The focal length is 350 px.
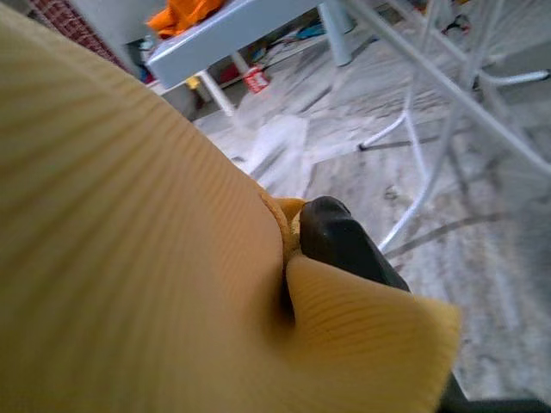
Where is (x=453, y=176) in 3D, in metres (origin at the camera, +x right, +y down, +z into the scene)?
(0.489, -0.071, 0.951)

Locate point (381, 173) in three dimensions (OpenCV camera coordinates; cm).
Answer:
(33.4, -9.1, 108.6)

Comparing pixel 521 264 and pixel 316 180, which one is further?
pixel 316 180

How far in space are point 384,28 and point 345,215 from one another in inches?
22.86

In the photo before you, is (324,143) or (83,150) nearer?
(83,150)

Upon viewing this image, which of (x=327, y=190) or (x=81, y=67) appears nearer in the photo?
(x=81, y=67)

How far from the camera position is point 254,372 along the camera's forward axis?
6.5 cm

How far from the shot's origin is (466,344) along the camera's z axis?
2.276ft

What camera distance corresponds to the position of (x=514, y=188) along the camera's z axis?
846 mm

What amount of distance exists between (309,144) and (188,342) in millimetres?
1354

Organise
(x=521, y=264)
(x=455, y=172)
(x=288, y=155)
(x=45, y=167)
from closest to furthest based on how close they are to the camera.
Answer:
(x=45, y=167)
(x=521, y=264)
(x=455, y=172)
(x=288, y=155)

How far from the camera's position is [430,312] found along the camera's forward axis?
60 millimetres

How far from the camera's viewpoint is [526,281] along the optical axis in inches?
28.05

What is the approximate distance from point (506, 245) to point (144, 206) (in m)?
0.904

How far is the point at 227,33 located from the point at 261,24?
44mm

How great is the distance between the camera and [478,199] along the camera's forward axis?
87.5cm

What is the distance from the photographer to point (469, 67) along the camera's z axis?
24.84 inches

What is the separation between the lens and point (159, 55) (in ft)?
1.534

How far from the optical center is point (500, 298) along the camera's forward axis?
715 millimetres

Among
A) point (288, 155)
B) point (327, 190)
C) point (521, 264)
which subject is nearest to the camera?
point (521, 264)

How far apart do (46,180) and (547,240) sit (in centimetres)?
93.0

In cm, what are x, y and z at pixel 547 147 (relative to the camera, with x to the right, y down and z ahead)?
(67.9, -13.7, 86.2)
